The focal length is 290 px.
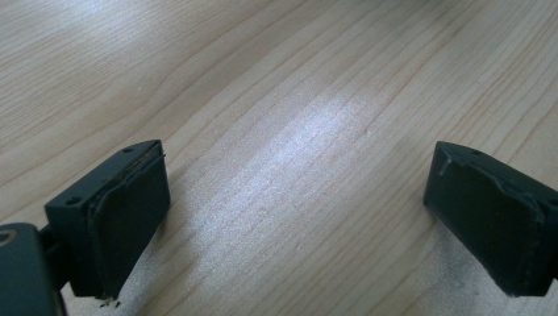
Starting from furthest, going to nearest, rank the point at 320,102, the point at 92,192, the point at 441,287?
the point at 320,102 > the point at 441,287 > the point at 92,192

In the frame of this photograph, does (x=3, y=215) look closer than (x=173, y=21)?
Yes

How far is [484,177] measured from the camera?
0.212 feet

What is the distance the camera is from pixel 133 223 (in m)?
0.072

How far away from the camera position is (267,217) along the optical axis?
9.7cm

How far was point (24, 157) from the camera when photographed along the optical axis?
10.4cm

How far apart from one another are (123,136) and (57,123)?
1.07 inches

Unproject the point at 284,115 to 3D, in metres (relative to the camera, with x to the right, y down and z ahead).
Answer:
(0.002, -0.017, 0.113)

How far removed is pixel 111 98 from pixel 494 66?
0.164 meters

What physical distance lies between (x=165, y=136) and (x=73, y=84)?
4.8cm

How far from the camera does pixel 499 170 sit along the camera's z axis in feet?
0.215

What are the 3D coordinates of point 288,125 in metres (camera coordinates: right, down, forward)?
(0.004, -0.013, 0.111)

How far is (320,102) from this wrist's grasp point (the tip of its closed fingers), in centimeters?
2.6

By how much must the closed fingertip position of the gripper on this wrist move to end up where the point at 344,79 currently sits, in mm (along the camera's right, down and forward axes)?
(18, -35, 9)

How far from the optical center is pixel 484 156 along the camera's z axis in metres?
0.073

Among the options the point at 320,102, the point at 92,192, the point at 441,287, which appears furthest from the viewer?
the point at 320,102

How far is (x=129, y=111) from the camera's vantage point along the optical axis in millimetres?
113

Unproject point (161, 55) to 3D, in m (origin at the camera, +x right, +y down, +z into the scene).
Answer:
(-0.051, -0.045, 0.124)

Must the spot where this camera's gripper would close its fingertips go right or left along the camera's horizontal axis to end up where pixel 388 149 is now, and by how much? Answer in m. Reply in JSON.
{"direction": "right", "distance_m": 0.032}

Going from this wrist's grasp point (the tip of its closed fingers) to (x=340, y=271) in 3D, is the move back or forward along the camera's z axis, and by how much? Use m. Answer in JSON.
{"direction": "back", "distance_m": 0.021}

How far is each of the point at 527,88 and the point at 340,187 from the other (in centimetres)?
9.5

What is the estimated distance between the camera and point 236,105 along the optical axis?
0.114 metres

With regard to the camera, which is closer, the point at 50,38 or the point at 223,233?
the point at 223,233

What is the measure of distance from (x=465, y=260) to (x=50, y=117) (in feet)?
0.521

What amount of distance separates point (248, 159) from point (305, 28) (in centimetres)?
7.1

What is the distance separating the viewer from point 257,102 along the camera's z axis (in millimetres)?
115
